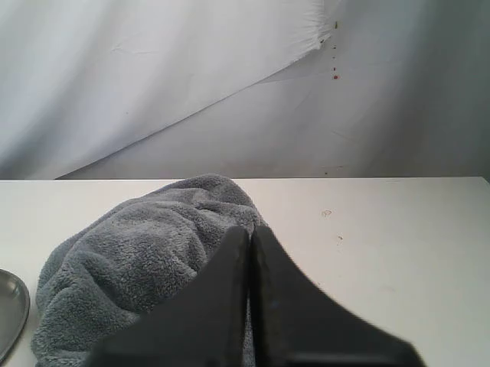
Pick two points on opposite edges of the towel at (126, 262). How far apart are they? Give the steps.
Real size ≈ 28.2 cm
Edges: (35, 331), (233, 182)
Size in pixels = √((233 − 35)² + (331 − 182)²) = 248 px
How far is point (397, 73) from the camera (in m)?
0.921
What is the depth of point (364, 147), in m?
1.003
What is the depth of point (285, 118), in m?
0.999
